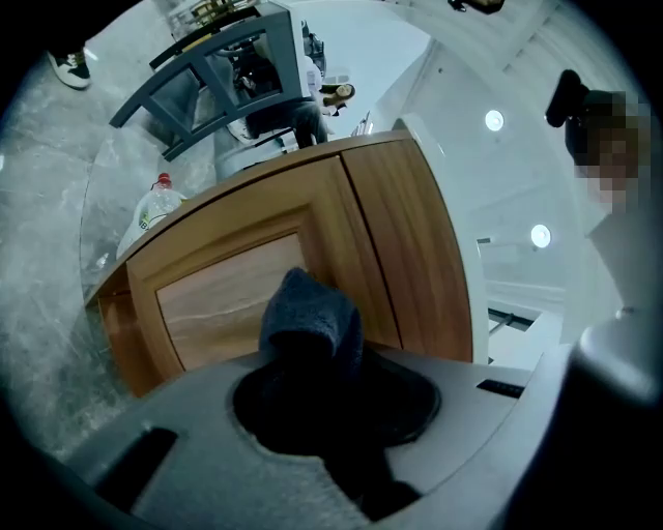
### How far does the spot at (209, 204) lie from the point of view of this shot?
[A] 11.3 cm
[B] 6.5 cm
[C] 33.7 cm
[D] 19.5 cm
A

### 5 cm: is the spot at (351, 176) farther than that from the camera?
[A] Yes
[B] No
A

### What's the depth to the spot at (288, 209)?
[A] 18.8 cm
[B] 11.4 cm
B

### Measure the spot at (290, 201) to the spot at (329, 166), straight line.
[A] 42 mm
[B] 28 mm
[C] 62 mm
A

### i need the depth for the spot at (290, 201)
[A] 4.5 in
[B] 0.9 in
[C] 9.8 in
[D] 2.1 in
A

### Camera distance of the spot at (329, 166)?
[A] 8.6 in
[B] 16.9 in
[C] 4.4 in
C

